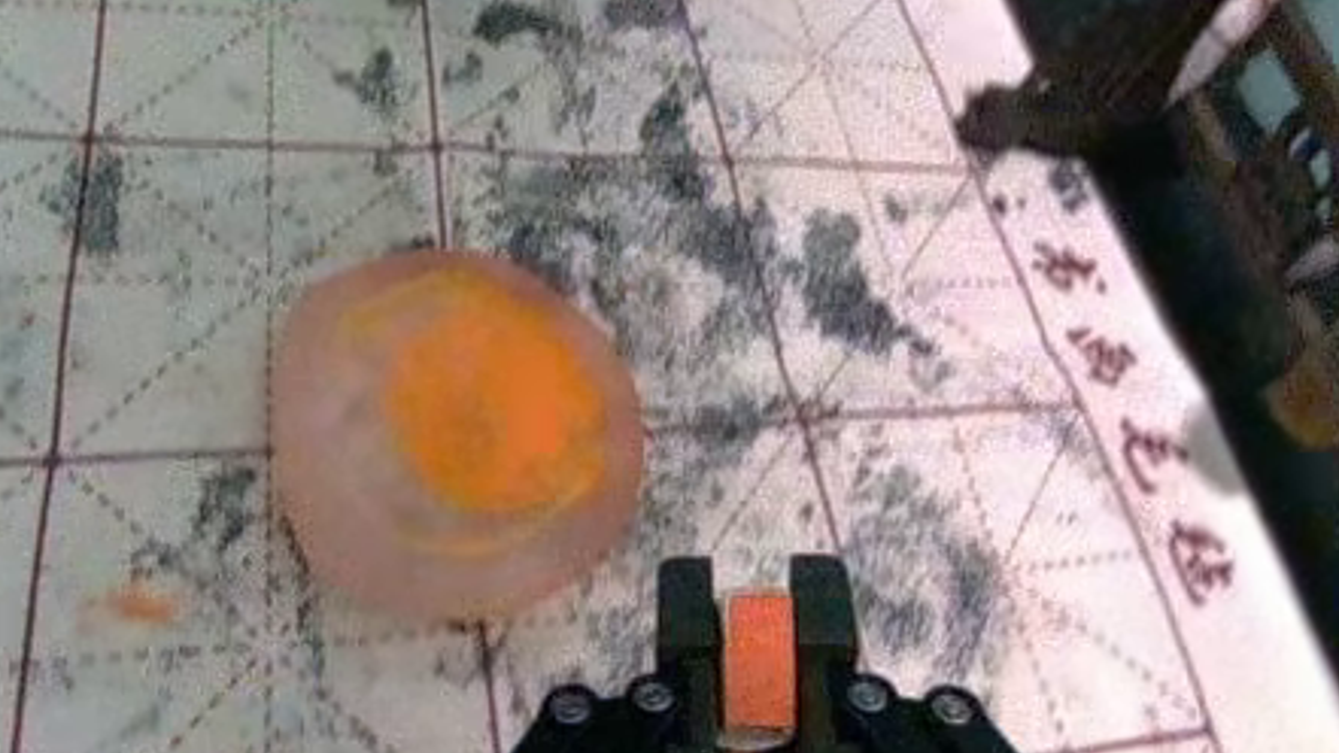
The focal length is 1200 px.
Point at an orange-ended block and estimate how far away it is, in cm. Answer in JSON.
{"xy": [757, 663], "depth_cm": 15.3}
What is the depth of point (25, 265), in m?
0.312
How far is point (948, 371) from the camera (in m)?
0.381
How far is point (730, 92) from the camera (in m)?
0.431
